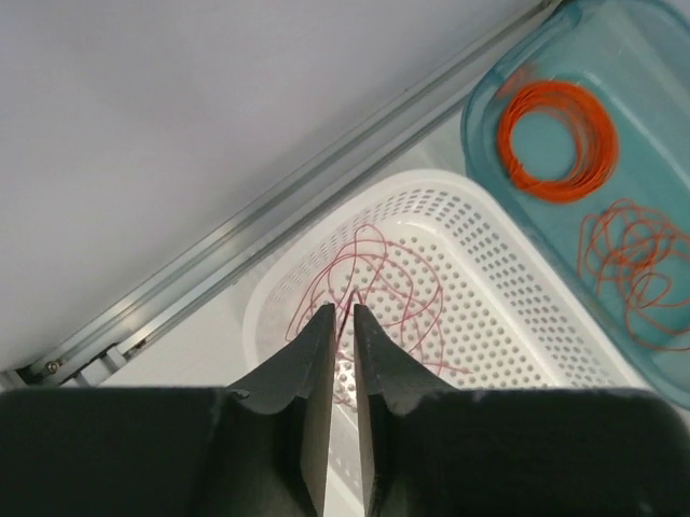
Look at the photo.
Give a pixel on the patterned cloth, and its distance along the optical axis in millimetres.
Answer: can't see any patterned cloth
